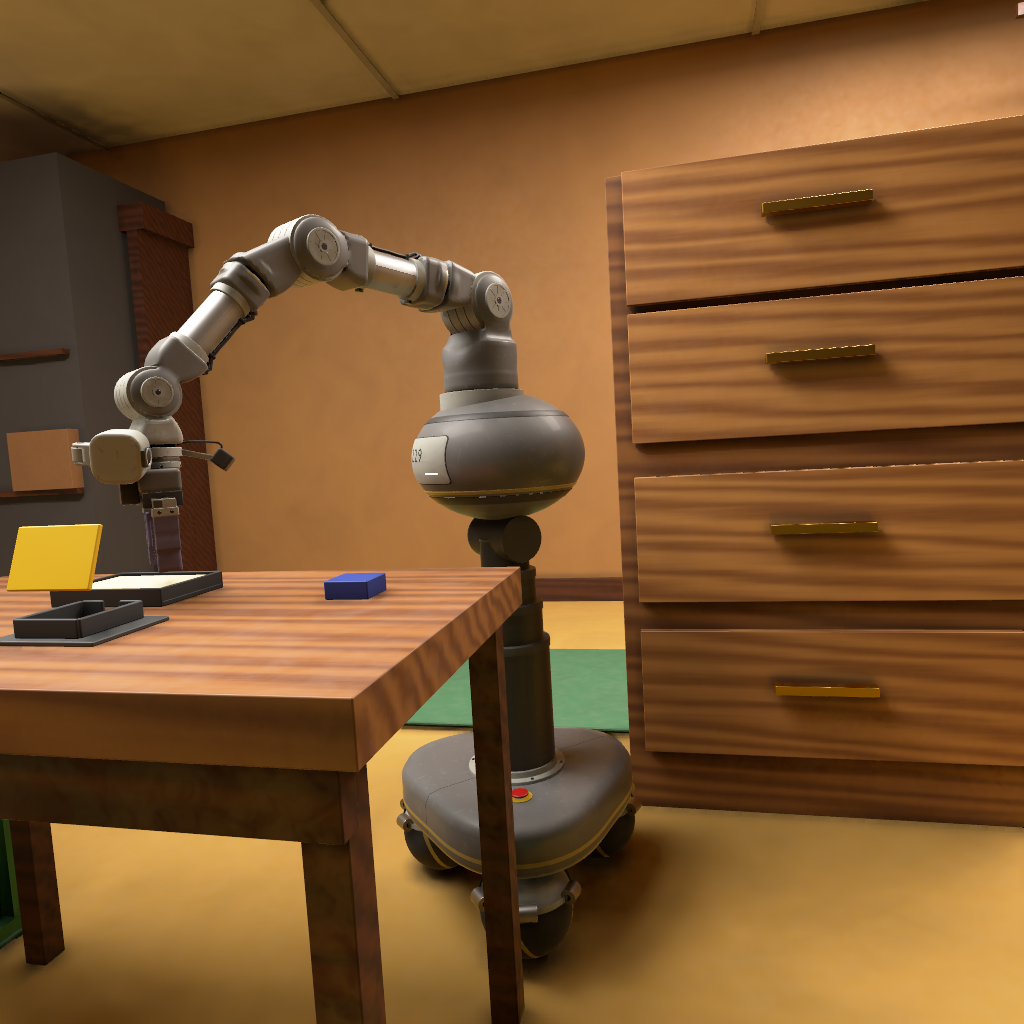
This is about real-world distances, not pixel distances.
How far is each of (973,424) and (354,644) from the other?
4.737 ft

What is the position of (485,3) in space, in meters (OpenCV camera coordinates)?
(-0.125, -2.394, 3.422)

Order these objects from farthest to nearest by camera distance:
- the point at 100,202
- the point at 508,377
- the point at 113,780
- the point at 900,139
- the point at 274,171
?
the point at 274,171, the point at 100,202, the point at 900,139, the point at 508,377, the point at 113,780

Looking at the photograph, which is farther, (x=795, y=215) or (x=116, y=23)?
(x=116, y=23)

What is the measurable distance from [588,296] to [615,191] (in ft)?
8.13

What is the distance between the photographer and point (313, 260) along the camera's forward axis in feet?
3.59

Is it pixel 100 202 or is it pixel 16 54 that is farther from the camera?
pixel 100 202

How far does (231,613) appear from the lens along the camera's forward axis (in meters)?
0.90

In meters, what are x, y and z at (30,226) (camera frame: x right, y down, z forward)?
(-2.591, -1.537, 3.911)

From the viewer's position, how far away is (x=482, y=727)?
43.44 inches

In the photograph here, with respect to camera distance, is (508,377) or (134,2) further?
(134,2)

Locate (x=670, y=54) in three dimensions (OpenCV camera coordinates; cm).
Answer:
(84.9, -245.0, 389.2)

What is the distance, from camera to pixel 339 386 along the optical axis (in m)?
4.51

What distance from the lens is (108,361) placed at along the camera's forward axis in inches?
162.61

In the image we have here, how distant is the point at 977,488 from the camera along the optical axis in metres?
1.56

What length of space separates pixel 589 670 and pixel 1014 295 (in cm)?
188.6

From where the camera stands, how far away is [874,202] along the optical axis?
61.00 inches

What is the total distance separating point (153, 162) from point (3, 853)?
453.4 cm

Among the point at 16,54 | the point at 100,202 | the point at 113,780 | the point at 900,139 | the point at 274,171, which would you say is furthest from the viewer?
the point at 274,171

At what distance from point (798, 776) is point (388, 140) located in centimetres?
406.3

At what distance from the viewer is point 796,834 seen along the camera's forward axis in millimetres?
1645

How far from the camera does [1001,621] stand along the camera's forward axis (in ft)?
5.21

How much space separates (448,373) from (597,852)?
104.3 centimetres
